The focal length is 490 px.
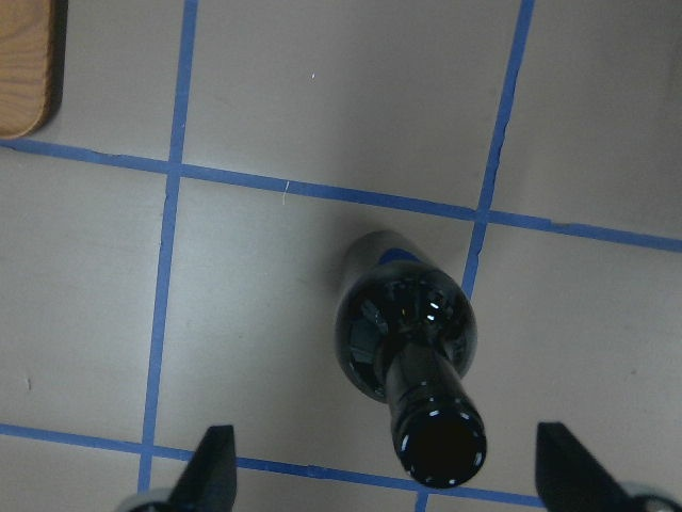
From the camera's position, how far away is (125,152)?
37.6 cm

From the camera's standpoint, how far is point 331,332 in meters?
0.402

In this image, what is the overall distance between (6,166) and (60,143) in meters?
0.047

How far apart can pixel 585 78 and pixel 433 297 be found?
24.6cm

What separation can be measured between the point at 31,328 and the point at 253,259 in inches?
7.54

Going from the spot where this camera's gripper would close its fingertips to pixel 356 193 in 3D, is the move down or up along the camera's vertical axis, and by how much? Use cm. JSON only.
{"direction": "up", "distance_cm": 10.6}

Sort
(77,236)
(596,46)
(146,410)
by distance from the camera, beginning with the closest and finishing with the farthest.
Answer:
(596,46), (77,236), (146,410)

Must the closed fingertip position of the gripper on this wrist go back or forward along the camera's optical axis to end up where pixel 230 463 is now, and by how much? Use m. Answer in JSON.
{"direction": "back", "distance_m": 0.019}

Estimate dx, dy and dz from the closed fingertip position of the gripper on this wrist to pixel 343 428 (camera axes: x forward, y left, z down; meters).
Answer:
(0.256, 0.014, 0.088)

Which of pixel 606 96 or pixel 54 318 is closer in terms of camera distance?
pixel 606 96

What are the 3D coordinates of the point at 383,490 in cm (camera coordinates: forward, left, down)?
(42.7, -3.2, 20.4)

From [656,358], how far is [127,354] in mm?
437

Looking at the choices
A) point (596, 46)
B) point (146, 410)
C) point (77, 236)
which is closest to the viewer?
point (596, 46)

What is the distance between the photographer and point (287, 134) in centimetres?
37.4

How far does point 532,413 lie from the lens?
0.414 m

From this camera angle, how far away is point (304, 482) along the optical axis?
426mm

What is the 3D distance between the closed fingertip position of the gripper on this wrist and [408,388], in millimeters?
18

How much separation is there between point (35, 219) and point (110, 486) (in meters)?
0.236

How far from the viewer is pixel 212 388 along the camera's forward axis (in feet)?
1.346

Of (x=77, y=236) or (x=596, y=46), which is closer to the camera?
(x=596, y=46)

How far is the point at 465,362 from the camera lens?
23.8 cm

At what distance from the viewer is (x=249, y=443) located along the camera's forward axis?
41.9 cm

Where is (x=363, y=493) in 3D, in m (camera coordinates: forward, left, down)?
(0.428, -0.016, 0.207)

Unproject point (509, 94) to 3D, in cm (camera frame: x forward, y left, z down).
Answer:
(36.9, -12.3, -12.0)

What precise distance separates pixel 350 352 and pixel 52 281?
286mm

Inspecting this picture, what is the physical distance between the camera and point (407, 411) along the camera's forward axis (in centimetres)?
15.5
